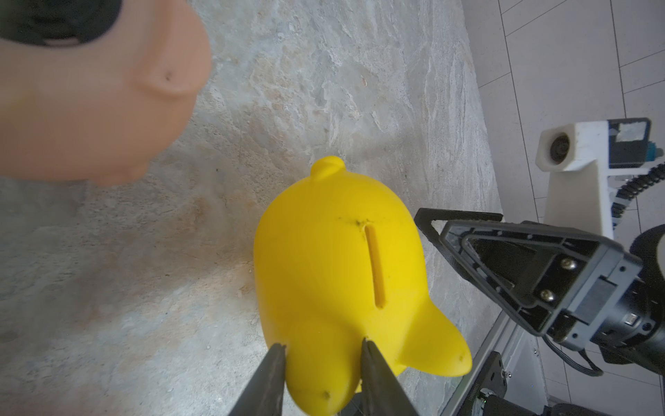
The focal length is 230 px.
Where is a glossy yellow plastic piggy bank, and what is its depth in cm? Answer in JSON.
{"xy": [340, 259], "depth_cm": 9.2}
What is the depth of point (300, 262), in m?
0.094
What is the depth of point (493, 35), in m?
0.460
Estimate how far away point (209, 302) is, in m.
0.152
